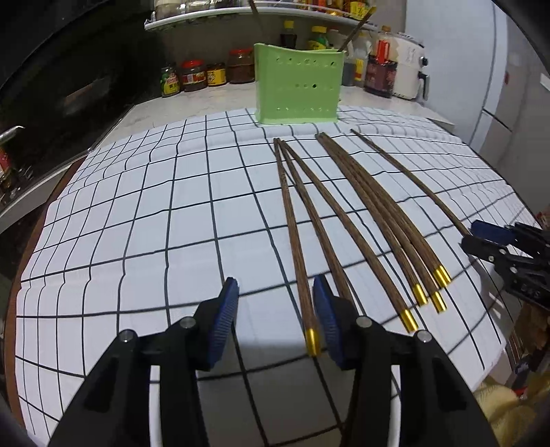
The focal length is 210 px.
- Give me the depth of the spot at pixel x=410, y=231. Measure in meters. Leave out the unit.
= 0.157
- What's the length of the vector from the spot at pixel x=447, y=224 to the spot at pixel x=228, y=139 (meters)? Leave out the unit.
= 0.281
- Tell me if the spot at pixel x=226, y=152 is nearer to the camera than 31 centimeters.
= Yes.
